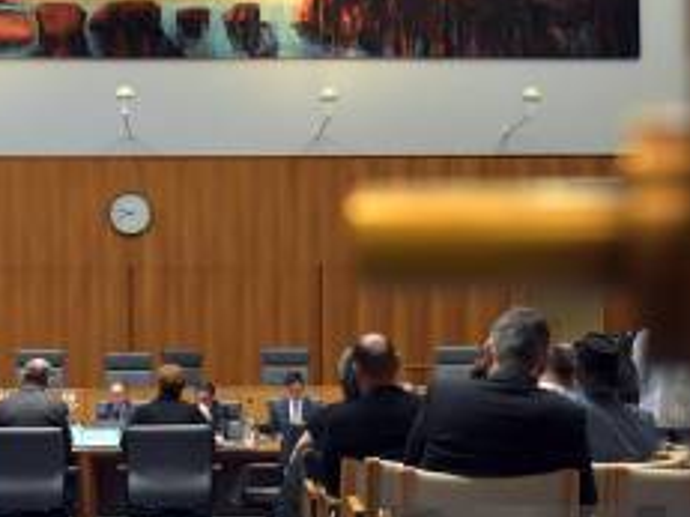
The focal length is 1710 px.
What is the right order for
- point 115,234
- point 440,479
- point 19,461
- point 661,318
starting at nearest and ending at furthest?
point 661,318 → point 440,479 → point 19,461 → point 115,234

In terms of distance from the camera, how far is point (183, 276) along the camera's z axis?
16731 mm

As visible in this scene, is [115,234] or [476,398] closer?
[476,398]

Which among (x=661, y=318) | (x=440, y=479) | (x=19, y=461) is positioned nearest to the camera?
(x=661, y=318)

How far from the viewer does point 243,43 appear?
17.1 metres

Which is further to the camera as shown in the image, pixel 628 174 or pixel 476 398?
pixel 476 398

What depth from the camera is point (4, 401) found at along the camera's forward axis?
33.1ft

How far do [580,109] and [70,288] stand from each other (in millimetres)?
5374

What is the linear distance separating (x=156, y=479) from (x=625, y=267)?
9634 millimetres

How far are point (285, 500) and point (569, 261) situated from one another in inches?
302

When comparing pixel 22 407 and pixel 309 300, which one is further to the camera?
pixel 309 300

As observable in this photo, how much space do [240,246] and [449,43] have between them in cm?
290

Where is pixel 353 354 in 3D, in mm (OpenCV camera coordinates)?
(35, 385, 6891)

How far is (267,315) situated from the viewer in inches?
662

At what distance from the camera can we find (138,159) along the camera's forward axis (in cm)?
1677

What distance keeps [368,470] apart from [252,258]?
11.6 m

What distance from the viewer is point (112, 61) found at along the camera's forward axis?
1697 cm

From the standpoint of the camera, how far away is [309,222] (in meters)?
16.9

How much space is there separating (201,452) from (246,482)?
3.14 meters

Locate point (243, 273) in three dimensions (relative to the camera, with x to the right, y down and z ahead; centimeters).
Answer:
(-100, 15, 1684)

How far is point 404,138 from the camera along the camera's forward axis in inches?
675

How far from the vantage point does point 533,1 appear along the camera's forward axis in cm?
1743

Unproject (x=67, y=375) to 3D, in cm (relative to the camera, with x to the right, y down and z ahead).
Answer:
(-269, 112, 1642)
